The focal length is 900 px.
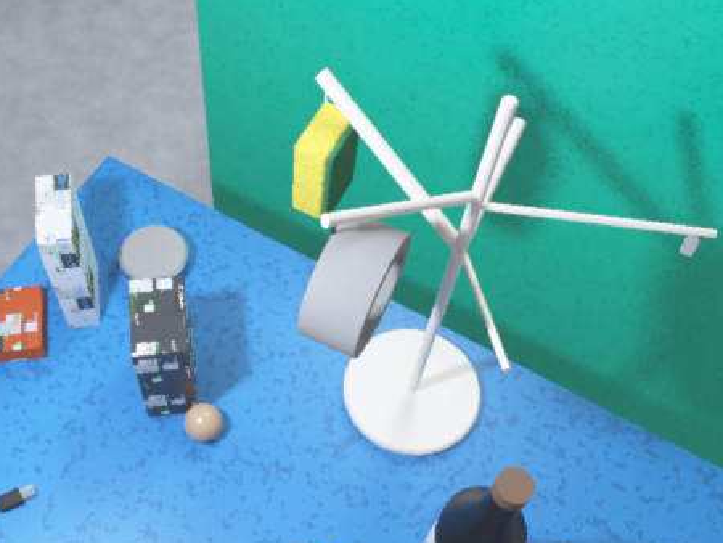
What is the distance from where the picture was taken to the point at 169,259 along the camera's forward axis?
1080 mm

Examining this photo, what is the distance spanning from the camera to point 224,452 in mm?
993

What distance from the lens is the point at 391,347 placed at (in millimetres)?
1067

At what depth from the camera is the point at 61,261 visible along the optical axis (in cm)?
93.5

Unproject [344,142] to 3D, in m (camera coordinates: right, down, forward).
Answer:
(-0.015, -0.112, 0.786)

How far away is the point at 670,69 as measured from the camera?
38.40 inches

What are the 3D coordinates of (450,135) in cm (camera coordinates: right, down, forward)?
(11.6, -17.8, 120.9)

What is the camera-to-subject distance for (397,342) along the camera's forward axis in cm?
107.2

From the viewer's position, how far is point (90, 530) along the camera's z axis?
3.053ft

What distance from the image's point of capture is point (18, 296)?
1.04 m

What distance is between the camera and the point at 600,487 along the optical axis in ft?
3.33
